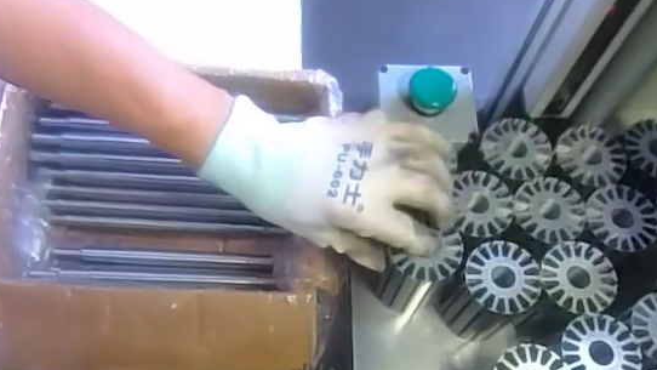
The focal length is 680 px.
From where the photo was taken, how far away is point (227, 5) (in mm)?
963

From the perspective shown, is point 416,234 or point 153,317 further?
point 153,317

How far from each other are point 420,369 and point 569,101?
232 millimetres

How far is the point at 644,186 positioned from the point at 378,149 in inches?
8.68

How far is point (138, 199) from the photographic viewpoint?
25.43 inches

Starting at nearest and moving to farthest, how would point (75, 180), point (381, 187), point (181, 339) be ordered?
1. point (381, 187)
2. point (181, 339)
3. point (75, 180)

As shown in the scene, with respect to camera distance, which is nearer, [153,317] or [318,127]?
[318,127]

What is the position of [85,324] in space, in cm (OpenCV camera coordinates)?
(-19.0, 10.9, 52.5)

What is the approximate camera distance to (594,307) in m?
0.473

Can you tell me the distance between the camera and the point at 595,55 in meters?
0.477

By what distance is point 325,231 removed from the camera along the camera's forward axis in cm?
44.9

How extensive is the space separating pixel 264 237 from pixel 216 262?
5.5 centimetres

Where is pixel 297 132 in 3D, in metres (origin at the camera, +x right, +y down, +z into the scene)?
(-0.020, -0.034, 0.447)

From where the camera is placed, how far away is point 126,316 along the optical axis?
523mm

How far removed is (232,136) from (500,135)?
217 millimetres

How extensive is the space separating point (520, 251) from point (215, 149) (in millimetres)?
227

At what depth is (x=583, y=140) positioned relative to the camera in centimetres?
53.5

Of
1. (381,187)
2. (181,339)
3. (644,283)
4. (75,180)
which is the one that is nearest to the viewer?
(381,187)

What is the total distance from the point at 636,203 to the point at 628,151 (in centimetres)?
4.6

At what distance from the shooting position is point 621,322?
0.469 meters

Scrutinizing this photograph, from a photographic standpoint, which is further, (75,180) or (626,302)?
(75,180)

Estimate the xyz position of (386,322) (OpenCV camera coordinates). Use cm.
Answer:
(4.6, 10.9, 53.9)

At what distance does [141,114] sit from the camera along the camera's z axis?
1.394 feet
